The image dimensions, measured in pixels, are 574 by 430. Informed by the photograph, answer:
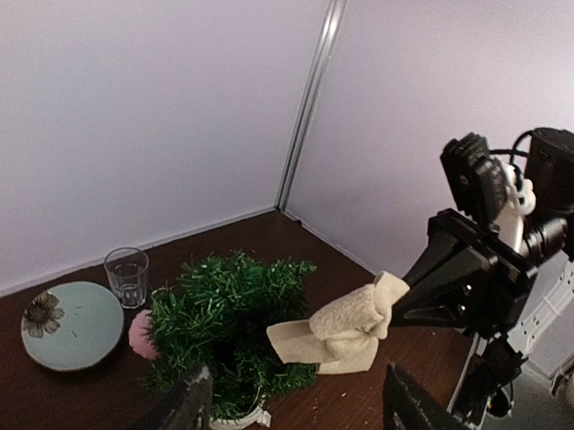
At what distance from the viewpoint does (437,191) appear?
68.8 centimetres

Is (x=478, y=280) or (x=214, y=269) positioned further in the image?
(x=214, y=269)

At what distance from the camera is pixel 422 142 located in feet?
2.247

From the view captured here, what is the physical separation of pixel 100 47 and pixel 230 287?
18.61 inches

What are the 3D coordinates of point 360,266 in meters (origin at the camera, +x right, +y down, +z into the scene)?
(0.179, 0.114, 0.812)

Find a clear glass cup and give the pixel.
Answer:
(127, 276)

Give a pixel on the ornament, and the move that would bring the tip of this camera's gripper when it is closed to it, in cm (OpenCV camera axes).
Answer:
(206, 313), offset (-7.8, 2.5, 15.5)

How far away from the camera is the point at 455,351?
1.963 ft

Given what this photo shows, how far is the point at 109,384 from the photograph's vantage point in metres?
0.356

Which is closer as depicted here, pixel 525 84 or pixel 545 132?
pixel 545 132

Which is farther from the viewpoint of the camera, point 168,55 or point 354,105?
point 354,105

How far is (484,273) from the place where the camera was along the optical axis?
0.172 m

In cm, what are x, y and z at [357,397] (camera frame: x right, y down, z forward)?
(10.9, 29.8, 45.8)

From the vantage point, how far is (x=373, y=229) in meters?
0.833

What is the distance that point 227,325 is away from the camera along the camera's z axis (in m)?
0.256

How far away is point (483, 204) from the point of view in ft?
0.506

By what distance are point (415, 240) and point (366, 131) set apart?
0.322 metres

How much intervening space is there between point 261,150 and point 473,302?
29.10 inches

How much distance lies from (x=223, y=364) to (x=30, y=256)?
1.684ft
